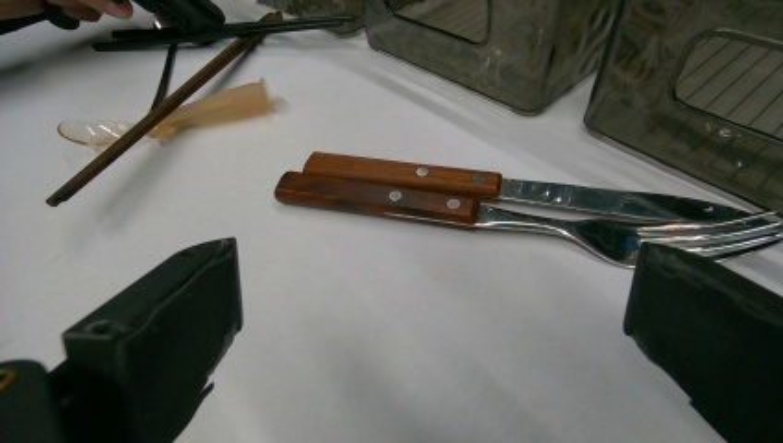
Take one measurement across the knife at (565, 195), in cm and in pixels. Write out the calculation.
Real size ~ 18.3 cm
Opposite edges: (308, 162), (731, 217)
Size in the image = sqrt((731 - 308)**2 + (217 - 162)**2) = 427 px
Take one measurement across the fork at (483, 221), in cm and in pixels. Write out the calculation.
Real size ~ 19.0 cm
Opposite edges: (302, 206), (764, 245)
Size in the image = sqrt((764 - 302)**2 + (245 - 206)**2) = 464 px
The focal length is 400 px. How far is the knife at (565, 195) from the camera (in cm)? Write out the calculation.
Distance = focal length * real size / size in the image = 400 * 18.3 / 427 = 17.1 cm
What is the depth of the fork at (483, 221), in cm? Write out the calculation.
Distance = focal length * real size / size in the image = 400 * 19.0 / 464 = 16.4 cm
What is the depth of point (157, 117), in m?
0.24
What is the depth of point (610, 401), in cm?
12.5
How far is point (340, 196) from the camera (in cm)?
18.6
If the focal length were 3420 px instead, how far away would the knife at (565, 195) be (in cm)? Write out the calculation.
Distance = focal length * real size / size in the image = 3420 * 18.3 / 427 = 146.6 cm
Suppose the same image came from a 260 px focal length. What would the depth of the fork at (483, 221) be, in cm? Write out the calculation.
Distance = focal length * real size / size in the image = 260 * 19.0 / 464 = 10.6 cm
